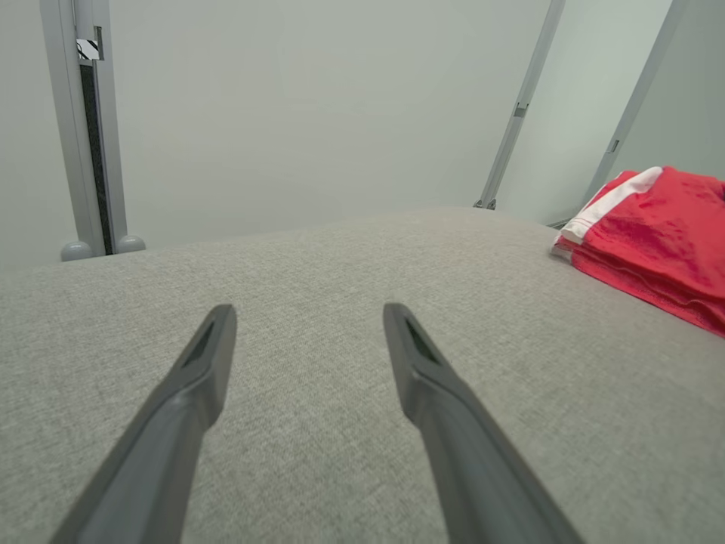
Question: Say how far the surface at (630,509) is from the surface at (704,82).
[A] 373.7 centimetres
[B] 208.9 centimetres
[C] 65.3 centimetres
[D] 116.8 centimetres
Answer: D

Question: What's the depth of the surface at (606,476) in this frame?
[A] 14.0 centimetres
[B] 21.9 centimetres
Answer: A

Question: Tell me how far into the scene the surface at (630,509) sits, measured from the camera.
[A] 6.2 centimetres
[B] 13.0 centimetres
[C] 26.9 centimetres
Answer: B

Question: How much extra distance from the camera does the surface at (704,82) have compared with the surface at (311,356)?
[A] 75.4 centimetres
[B] 45.6 centimetres
Answer: A

Question: How far back from the lens is the surface at (471,201)?
[A] 114.3 centimetres
[B] 243.4 centimetres
Answer: A

